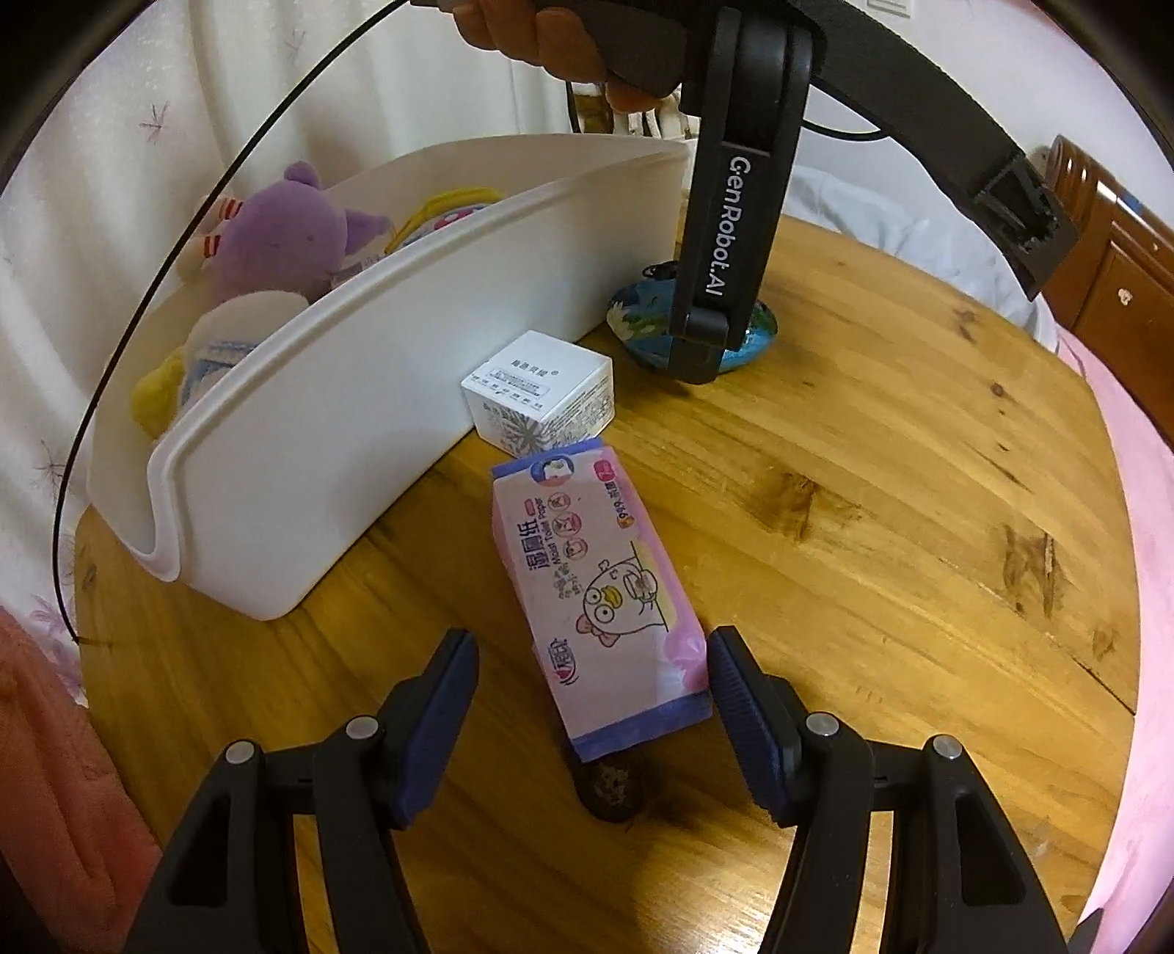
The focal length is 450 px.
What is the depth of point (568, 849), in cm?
9.7
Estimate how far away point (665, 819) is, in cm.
10.0
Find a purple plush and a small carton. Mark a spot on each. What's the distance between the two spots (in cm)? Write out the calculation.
Purple plush: pixel (287, 236), depth ≈ 18.0 cm
Small carton: pixel (544, 392), depth ≈ 14.5 cm
Gap across the image ≈ 20.1 cm
Depth gap = 18.0 - 14.5 = 3.5 cm
Total distance = sqrt(gap across the image^2 + depth gap^2) = sqrt(20.1^2 + 3.5^2) = 20.4 cm
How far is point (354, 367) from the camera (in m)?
0.113
